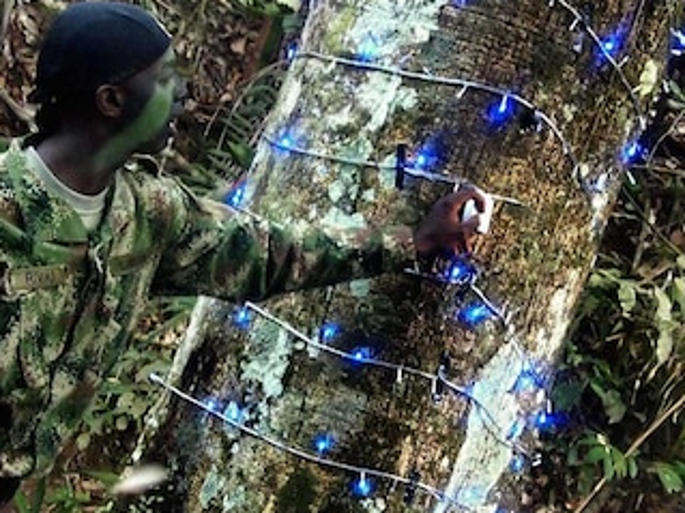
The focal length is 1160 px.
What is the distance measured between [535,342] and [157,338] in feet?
6.82

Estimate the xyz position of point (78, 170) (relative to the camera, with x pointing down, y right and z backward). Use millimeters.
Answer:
(-155, -478, -2145)

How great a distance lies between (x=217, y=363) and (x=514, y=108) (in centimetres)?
80

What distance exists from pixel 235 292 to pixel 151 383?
1.89 metres

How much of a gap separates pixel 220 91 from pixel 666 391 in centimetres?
253

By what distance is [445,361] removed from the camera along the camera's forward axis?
7.58 feet

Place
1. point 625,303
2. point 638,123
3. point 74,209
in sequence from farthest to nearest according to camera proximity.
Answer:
point 625,303 > point 638,123 > point 74,209

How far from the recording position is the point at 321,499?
2265 millimetres

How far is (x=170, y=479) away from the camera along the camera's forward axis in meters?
2.42

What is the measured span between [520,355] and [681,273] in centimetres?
265

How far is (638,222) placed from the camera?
5233 millimetres

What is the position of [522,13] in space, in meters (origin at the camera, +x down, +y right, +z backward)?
(-0.49, 0.36, -2.33)

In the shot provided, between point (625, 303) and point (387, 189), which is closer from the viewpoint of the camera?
point (387, 189)

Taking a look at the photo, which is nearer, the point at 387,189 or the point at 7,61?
the point at 387,189

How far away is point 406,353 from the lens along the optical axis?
7.50ft

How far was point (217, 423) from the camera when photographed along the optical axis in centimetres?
237

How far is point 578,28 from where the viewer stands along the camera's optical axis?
2.36 m

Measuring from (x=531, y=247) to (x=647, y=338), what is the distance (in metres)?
2.60

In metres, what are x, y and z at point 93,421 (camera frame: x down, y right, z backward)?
(0.55, -0.83, -3.92)

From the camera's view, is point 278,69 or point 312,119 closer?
point 312,119

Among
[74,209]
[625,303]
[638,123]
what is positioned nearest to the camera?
[74,209]

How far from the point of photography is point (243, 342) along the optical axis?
2.40m

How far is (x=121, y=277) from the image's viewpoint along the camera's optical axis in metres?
2.26
